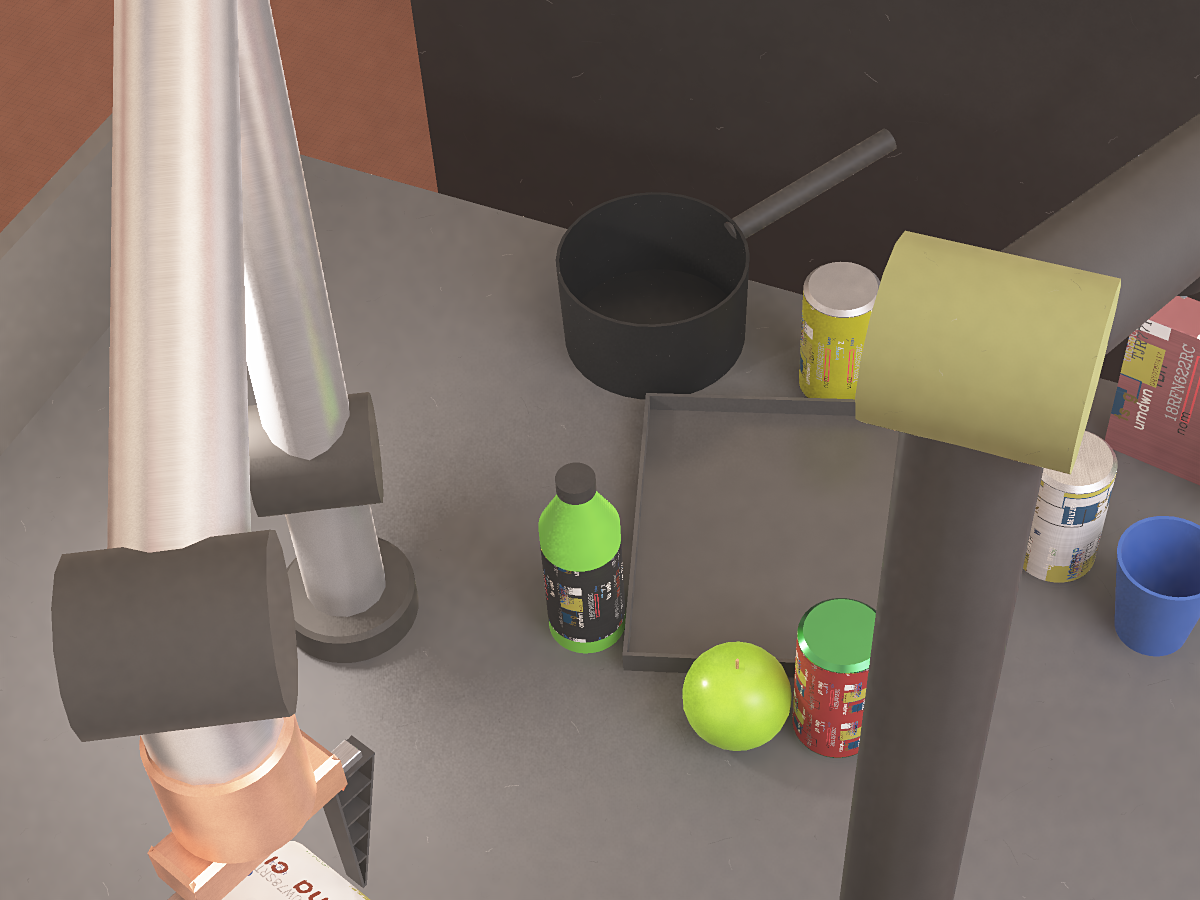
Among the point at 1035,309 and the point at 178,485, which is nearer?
the point at 1035,309

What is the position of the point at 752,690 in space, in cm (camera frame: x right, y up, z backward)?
(11.2, -17.7, -141.5)

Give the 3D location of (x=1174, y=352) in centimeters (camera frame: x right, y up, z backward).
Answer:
(45.6, 7.7, -152.8)

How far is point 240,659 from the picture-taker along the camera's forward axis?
80.7 cm

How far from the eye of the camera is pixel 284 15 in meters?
3.38

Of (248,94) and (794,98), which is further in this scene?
(794,98)

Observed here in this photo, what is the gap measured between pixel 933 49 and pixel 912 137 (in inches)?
4.70

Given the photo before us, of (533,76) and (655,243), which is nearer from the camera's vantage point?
(655,243)

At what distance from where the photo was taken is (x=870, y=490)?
5.321ft

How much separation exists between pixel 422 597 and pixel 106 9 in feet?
7.16

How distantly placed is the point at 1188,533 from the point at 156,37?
892mm

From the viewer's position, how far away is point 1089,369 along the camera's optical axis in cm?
66.5

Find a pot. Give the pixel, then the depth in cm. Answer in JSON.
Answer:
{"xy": [672, 281], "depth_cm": 179.4}

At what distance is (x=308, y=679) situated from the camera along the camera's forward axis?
5.006ft

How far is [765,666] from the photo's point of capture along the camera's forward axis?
1.43 meters

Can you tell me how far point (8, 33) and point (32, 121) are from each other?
0.26m

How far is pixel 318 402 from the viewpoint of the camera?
1348 millimetres

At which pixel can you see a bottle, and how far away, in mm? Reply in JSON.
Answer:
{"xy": [582, 563], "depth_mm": 1441}

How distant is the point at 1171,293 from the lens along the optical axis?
2.530 feet
